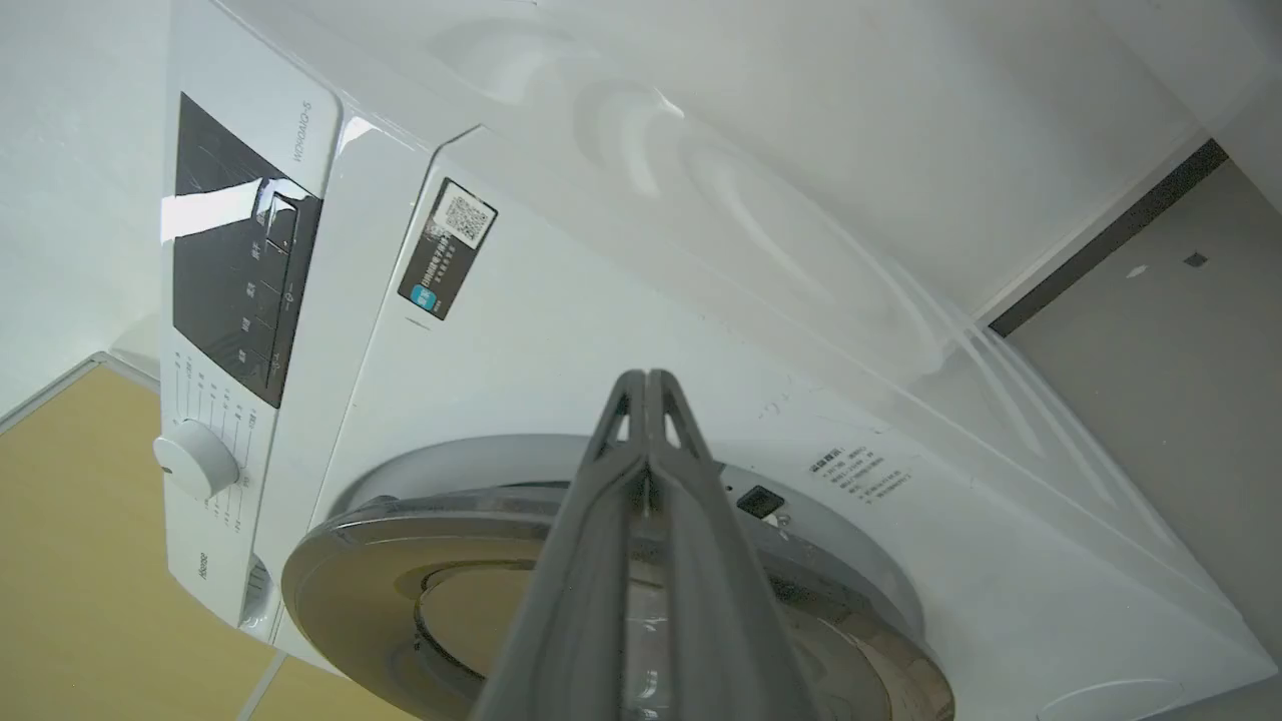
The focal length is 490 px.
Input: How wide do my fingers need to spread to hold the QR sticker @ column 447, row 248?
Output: 26 millimetres.
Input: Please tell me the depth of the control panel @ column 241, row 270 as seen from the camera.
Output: 249 millimetres.
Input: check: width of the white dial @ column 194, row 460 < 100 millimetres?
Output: Yes.
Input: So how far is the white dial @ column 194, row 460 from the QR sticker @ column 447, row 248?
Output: 265 millimetres.
